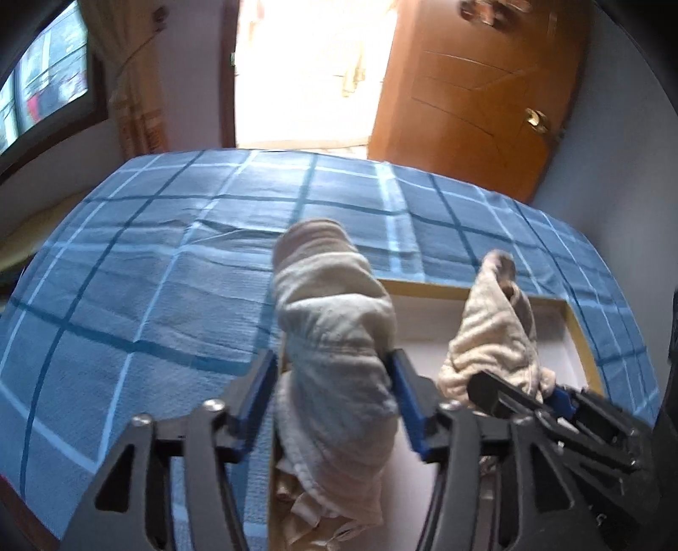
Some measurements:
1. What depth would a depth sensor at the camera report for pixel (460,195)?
Roughly 16.5 inches.
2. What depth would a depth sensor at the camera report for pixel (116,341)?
Roughly 6.5 inches.
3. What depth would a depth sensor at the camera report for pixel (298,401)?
Roughly 4.5 inches.
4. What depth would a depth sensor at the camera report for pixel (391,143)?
Roughly 48.6 inches.
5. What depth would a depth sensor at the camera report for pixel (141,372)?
Roughly 6.1 inches.
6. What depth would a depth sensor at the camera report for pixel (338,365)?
Roughly 4.0 inches.
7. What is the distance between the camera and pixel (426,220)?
Roughly 13.4 inches.
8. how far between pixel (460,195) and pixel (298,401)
Roughly 17.8 inches.
